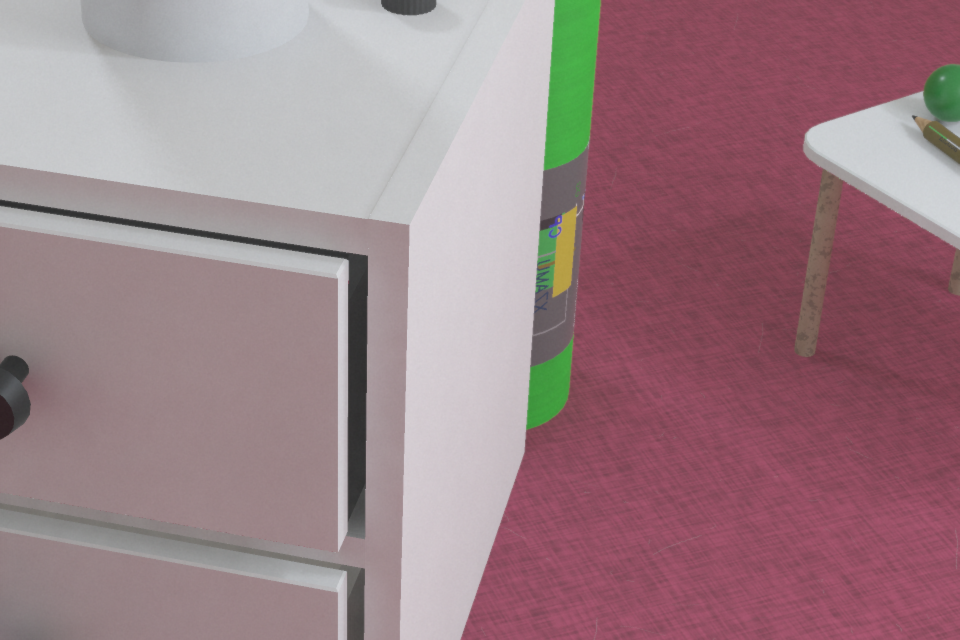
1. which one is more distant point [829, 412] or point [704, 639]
Point [829, 412].
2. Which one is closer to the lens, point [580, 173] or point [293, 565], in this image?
Point [293, 565].
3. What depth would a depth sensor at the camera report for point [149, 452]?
67.6 cm.
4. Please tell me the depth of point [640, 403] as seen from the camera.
102.5 cm.
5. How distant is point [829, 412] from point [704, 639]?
20.1 cm.
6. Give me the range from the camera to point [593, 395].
103.0 cm.
